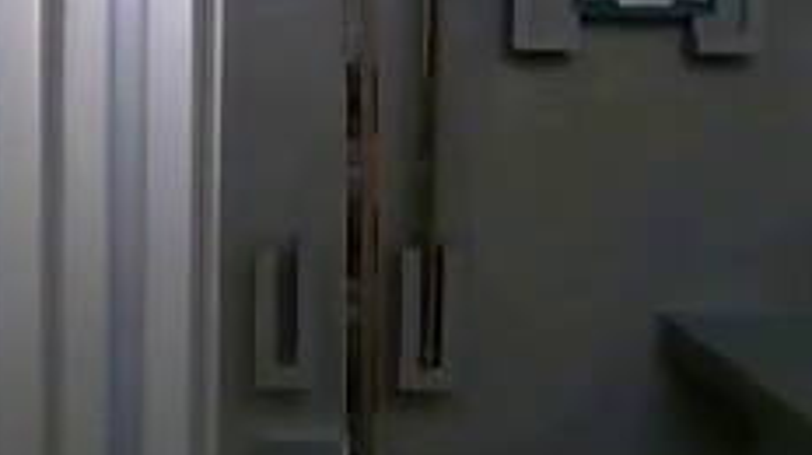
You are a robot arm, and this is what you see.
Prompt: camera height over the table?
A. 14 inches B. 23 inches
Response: A

